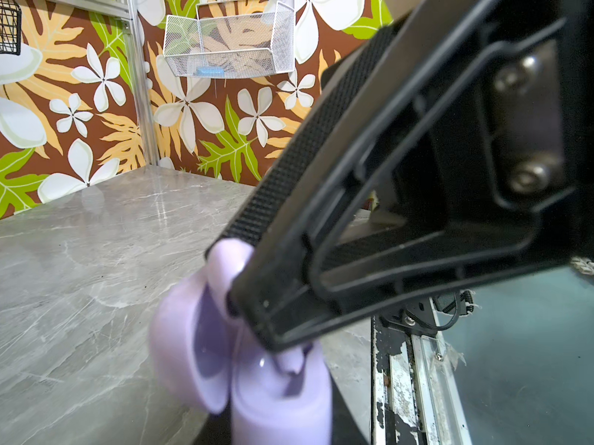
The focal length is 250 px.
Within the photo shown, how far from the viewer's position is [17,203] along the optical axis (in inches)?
19.47

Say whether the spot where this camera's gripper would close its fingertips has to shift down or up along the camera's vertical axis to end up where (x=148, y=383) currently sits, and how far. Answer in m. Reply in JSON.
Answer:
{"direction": "down", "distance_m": 0.109}

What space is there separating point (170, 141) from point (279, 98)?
16.10 inches

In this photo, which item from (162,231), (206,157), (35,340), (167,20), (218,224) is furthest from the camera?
(206,157)

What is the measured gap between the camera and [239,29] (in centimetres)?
60.1

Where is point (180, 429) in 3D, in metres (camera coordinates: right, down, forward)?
(-0.108, 0.179, 0.224)

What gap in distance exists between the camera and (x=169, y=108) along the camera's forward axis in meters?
0.749

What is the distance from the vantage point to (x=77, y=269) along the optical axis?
36.7 cm

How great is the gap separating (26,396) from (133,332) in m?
0.100

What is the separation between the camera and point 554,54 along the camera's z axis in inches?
1.83

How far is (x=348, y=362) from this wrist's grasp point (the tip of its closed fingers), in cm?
24.6

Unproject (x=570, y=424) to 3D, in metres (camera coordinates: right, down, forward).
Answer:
(0.278, 0.193, 0.283)

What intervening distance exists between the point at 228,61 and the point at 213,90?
147 millimetres

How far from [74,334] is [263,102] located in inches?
23.58

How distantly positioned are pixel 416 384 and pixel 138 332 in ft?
1.096

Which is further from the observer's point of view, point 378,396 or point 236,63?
point 236,63

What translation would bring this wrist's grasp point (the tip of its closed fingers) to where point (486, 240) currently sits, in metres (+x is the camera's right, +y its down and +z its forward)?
(0.053, -0.046, -0.032)

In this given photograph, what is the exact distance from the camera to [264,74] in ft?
1.731

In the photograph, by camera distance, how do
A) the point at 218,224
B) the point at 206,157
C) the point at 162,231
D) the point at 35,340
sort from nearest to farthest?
the point at 35,340, the point at 162,231, the point at 218,224, the point at 206,157

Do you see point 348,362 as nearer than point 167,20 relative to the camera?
Yes

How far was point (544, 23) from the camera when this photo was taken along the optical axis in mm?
45

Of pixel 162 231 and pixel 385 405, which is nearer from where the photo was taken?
pixel 385 405

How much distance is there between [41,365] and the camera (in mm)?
249

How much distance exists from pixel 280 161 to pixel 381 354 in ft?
1.069

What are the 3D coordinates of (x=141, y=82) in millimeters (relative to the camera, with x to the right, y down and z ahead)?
(-474, -398, 718)

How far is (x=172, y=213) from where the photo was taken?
1.770 ft

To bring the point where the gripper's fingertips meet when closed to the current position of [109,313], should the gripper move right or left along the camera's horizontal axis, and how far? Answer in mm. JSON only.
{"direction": "left", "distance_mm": 240}
